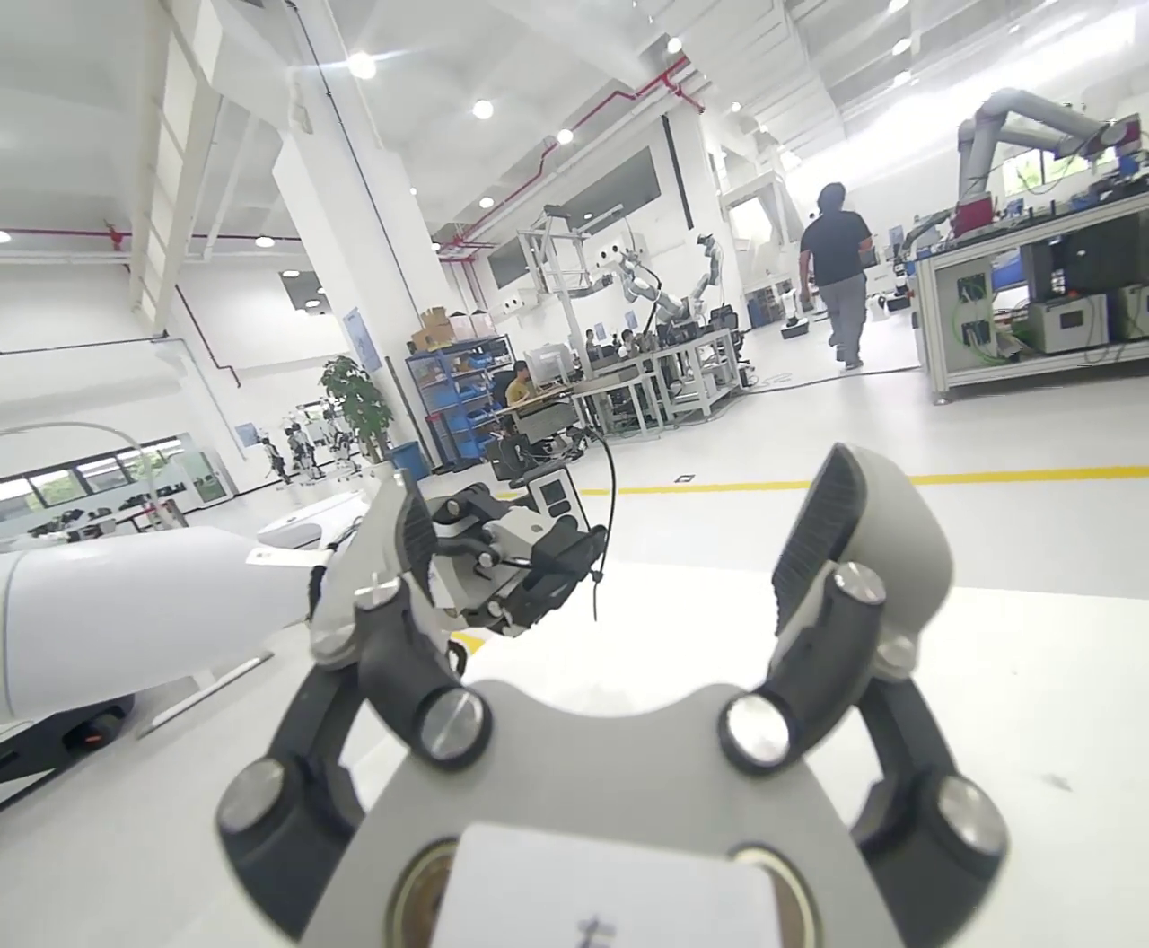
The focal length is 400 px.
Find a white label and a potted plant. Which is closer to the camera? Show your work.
White label: at (521, 887), depth ~ 4.0 cm
Potted plant: at (345, 380), depth ~ 489.1 cm
Depths: 4.0 < 489.1
Closer: white label
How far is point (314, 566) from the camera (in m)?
0.220
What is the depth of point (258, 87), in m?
3.665
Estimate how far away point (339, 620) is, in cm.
7.7
